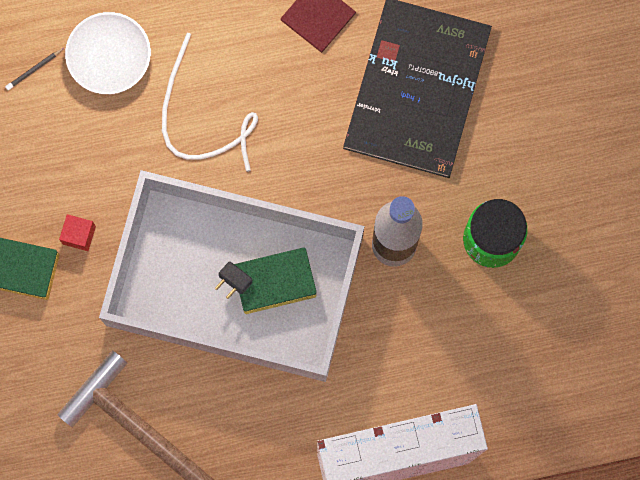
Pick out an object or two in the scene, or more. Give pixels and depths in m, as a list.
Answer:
- hammer (126, 417): 2.248 m

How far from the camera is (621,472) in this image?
2.893m

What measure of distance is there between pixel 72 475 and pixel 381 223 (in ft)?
1.721

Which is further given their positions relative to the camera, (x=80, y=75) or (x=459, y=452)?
(x=80, y=75)

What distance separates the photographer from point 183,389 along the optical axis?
2.280 metres

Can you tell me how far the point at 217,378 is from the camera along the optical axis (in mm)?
2283

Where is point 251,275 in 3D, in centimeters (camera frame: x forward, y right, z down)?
(227.3, -9.0, 4.6)

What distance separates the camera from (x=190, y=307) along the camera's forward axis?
2.298 m

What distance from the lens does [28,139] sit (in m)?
2.344

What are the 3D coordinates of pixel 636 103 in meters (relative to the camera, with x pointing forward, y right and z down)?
(2.354, 0.429, -0.185)

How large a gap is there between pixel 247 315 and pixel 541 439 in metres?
0.418

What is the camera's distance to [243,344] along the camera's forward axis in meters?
2.288

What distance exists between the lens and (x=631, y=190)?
233.1 centimetres

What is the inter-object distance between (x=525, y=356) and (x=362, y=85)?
424 mm

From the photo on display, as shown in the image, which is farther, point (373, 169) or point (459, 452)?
point (373, 169)

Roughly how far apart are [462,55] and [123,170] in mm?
483

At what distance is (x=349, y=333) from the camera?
7.526ft
